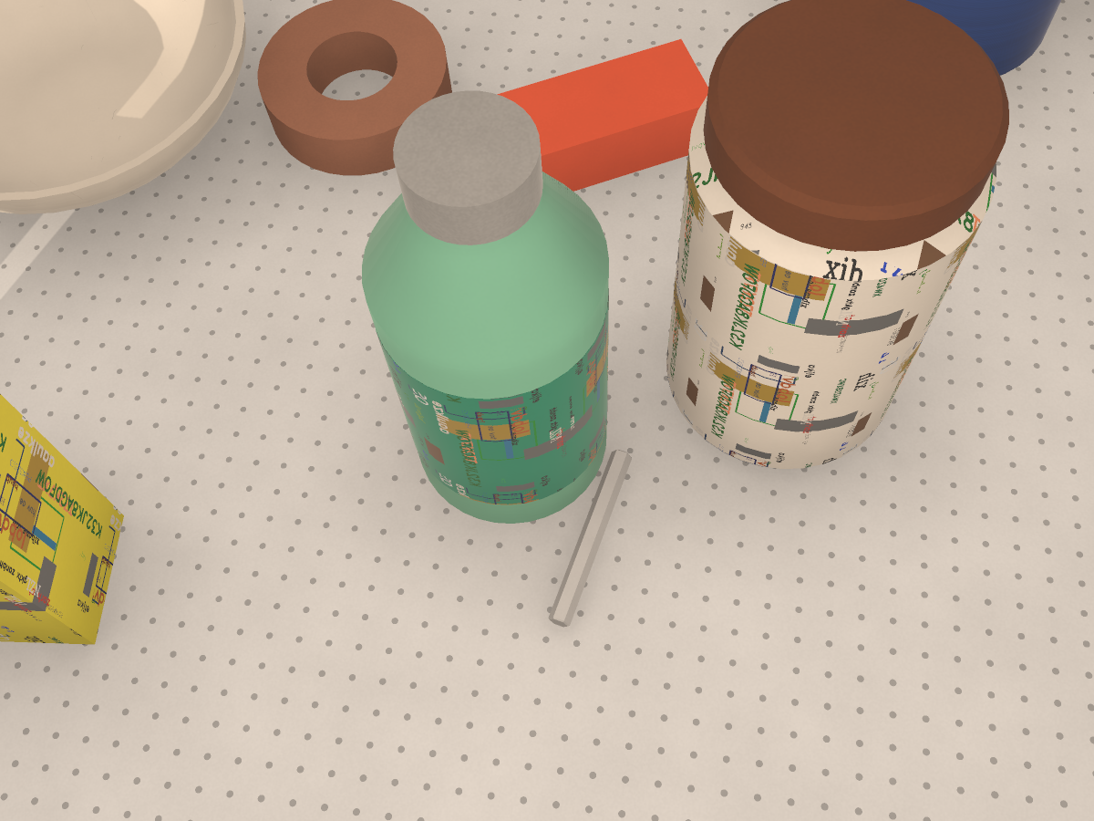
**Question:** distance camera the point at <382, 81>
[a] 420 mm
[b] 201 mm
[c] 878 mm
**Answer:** a

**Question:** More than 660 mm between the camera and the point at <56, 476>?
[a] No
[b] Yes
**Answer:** a

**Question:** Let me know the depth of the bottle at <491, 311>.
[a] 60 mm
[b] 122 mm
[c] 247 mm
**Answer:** c

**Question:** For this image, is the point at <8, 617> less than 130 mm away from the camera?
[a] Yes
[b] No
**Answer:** b

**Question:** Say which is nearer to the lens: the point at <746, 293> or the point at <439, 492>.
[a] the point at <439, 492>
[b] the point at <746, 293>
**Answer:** b

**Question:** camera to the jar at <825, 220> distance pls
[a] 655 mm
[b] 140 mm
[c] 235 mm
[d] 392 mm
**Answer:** c

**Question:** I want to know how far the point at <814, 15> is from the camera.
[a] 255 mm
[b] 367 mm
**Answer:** a

